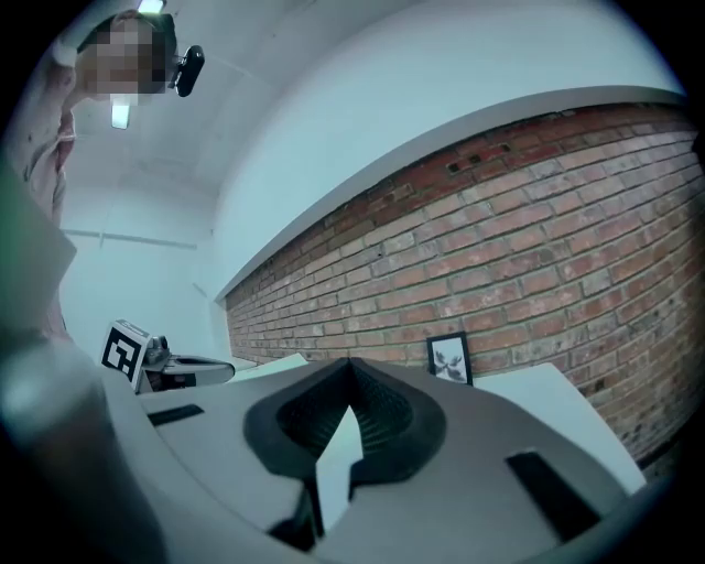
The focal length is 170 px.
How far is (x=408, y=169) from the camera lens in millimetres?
521

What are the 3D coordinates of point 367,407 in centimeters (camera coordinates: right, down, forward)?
(0.8, 7.6, 8.4)

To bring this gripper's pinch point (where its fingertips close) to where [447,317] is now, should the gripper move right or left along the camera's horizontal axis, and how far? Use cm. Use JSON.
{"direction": "right", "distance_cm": 27.6}

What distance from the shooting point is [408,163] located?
46.8 cm

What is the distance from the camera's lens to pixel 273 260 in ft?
3.292

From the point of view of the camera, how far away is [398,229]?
54.0 cm

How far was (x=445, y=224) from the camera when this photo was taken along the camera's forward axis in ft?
1.476

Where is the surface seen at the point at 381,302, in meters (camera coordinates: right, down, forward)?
(0.096, 0.082, 0.559)

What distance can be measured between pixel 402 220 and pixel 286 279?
68.1 cm

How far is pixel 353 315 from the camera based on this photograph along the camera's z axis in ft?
2.044

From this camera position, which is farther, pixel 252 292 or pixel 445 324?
pixel 252 292

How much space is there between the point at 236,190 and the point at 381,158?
5.235 ft

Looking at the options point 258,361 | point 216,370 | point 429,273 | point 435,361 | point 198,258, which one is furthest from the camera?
point 198,258

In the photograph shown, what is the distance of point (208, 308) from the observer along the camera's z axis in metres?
1.565

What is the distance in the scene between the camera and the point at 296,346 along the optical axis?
0.813 m

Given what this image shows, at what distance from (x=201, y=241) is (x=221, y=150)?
1200 mm

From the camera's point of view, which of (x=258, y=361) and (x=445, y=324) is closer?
(x=445, y=324)

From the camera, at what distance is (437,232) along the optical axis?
463 millimetres

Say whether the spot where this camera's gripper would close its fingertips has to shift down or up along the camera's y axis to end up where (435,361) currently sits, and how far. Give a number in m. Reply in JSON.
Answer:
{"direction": "down", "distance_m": 0.179}

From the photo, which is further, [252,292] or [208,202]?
[208,202]

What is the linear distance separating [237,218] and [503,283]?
1.649 meters

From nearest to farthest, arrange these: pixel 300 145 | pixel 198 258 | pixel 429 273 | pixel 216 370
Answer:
pixel 216 370 < pixel 429 273 < pixel 300 145 < pixel 198 258

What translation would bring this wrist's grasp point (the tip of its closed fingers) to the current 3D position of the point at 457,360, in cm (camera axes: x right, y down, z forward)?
(28.3, 16.5, 26.6)

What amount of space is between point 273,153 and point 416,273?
1144 millimetres

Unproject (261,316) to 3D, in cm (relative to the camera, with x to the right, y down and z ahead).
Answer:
(-64.5, 27.0, 106.9)

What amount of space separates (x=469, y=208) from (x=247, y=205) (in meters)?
1.327

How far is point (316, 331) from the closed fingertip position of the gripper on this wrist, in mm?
673
